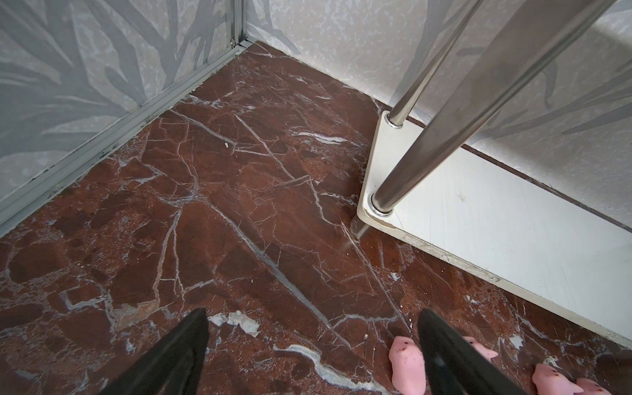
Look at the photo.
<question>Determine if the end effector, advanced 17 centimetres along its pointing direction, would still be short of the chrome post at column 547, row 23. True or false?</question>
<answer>False.</answer>
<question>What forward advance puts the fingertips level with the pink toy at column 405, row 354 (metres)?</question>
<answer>0.066 metres.</answer>
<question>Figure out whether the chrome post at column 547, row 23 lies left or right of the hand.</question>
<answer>Right.</answer>
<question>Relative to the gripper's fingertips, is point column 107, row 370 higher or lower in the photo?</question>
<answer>Lower.</answer>
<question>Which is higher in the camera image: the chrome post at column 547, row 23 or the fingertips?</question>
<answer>The chrome post at column 547, row 23.</answer>
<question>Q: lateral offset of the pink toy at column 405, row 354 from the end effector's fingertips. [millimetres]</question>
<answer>Right: 89 millimetres.</answer>
